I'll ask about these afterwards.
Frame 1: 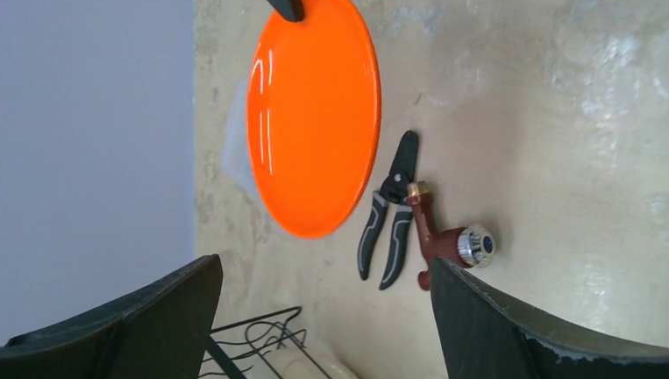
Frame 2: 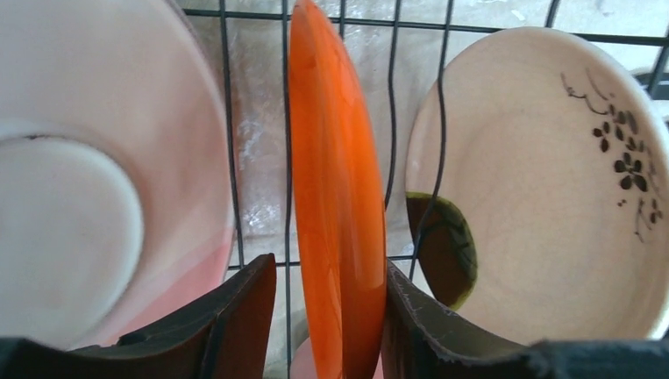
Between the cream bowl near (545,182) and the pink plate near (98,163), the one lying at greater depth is the cream bowl.
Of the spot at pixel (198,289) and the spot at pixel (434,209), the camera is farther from the spot at pixel (434,209).
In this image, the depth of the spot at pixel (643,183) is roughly 5 inches.
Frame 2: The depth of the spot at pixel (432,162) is 9 inches.
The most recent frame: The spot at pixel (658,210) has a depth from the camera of 4 inches.
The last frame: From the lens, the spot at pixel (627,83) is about 4 inches away.
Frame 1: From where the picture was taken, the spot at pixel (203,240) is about 27 inches away.
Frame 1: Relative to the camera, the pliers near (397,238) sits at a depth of 16 inches.
